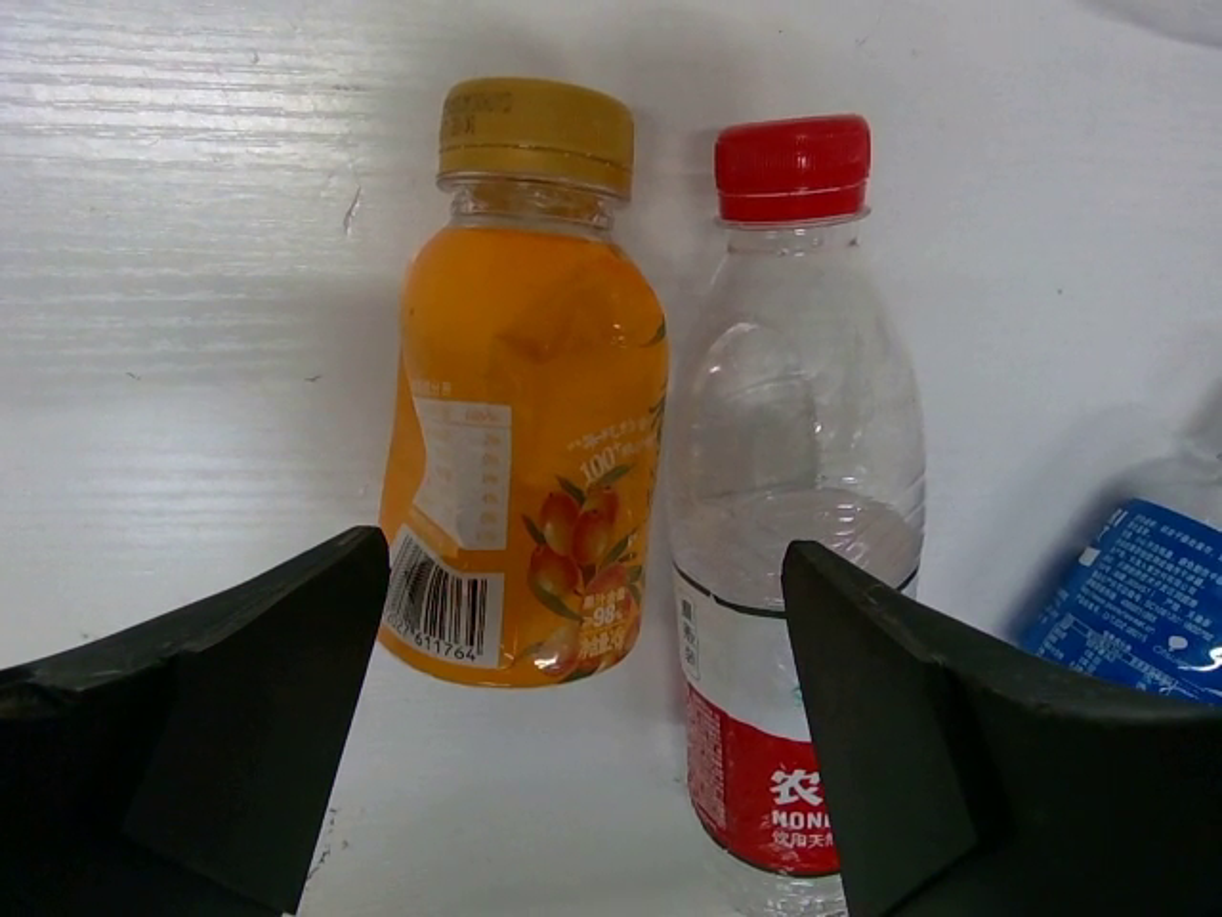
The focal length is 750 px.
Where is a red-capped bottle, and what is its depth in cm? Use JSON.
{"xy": [800, 478], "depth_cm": 16.6}
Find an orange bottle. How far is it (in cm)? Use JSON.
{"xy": [518, 440], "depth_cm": 13.6}
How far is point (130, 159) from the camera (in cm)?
15.7
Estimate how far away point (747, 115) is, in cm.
18.1
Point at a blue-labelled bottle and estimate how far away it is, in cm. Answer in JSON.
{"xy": [1135, 602], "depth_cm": 22.3}
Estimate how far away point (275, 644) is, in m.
0.101
